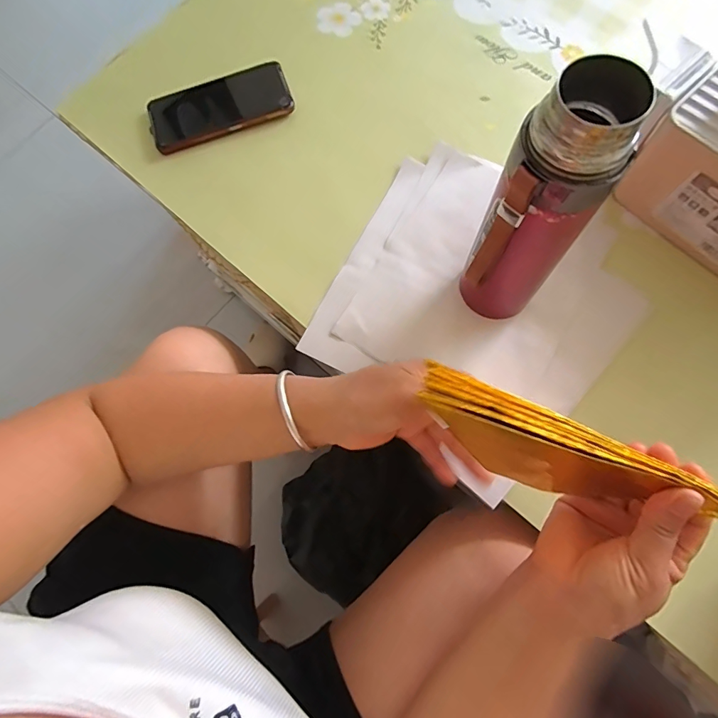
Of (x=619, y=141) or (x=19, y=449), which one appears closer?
(x=619, y=141)

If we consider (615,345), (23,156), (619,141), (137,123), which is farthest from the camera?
(23,156)

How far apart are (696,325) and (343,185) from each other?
0.430 meters

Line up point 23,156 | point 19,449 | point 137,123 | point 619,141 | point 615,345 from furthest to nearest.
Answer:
point 23,156 > point 137,123 > point 615,345 > point 19,449 > point 619,141

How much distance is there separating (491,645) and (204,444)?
25.4 cm

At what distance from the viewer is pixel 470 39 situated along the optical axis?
1.727 feet

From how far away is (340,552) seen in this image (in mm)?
669

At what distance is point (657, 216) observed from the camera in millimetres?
408

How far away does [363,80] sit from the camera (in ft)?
1.704

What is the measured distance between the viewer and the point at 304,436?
0.311 m

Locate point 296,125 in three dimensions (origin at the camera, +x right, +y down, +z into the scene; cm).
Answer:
(-7.5, -28.3, 51.0)

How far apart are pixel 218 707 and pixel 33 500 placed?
0.168 m

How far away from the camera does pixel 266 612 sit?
776 millimetres

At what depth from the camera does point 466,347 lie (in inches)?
15.61

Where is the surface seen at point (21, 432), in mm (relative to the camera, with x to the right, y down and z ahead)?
(-225, 49, 281)

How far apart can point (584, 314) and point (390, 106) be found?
357 mm

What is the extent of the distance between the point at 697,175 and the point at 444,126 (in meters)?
0.305

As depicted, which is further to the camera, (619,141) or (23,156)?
(23,156)

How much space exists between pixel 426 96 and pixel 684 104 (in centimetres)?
29.3

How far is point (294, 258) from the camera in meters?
0.601

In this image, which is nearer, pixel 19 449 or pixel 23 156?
pixel 19 449

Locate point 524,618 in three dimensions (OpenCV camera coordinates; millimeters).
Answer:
(110, 171, 279)

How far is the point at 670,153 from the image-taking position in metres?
0.363
